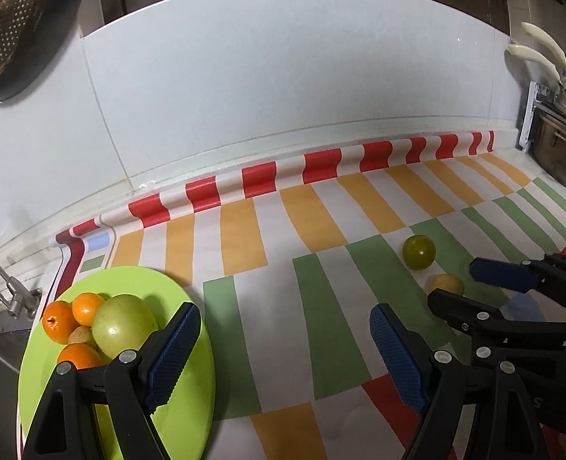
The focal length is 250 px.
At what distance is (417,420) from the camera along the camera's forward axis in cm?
10.0

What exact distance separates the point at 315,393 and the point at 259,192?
0.720 ft

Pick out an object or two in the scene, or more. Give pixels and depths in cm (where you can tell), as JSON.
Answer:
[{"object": "small yellowish fruit", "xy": [80, 335], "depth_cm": 13.7}, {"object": "large pale green fruit", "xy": [124, 325], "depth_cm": 12.8}, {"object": "dark colander", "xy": [10, 26]}, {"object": "lime green plate", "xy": [194, 390], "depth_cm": 12.0}]

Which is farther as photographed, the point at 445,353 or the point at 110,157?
the point at 110,157

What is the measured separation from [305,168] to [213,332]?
0.199 m

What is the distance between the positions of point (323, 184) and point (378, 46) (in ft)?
0.621

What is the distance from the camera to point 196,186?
10.20 inches

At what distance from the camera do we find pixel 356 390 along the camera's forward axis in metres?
0.124

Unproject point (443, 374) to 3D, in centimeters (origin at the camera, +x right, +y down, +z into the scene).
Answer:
(5.1, 4.6, 5.8)

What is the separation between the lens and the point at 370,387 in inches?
4.85

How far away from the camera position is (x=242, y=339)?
6.32 inches

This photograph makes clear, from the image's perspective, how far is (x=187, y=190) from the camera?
0.848ft

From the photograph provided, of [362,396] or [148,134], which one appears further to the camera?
[148,134]

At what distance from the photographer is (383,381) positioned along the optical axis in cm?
12.4

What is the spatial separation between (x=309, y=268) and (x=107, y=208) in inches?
9.76

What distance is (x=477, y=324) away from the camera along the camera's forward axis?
87 mm

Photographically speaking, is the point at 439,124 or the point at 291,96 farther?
the point at 439,124

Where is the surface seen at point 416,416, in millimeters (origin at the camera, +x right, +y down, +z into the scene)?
(79, 109, 102)
